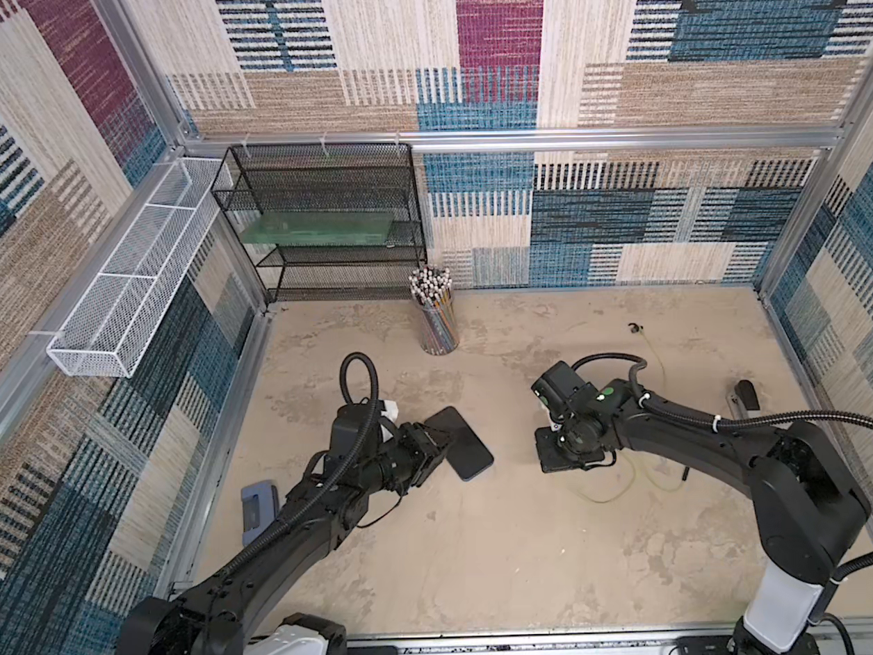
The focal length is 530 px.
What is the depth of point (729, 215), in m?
1.134
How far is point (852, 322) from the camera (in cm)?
98.4
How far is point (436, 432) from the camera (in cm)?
82.2
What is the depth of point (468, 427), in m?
0.999
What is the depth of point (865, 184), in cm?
93.3
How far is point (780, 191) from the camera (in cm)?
108.2
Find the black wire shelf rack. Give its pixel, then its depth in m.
(317, 220), 1.089 m
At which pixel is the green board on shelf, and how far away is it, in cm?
(281, 229), 99.6 cm
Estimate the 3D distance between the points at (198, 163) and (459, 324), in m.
0.584
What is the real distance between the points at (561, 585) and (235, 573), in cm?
52.0
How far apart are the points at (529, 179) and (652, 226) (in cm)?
30.2
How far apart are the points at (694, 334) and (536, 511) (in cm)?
53.8
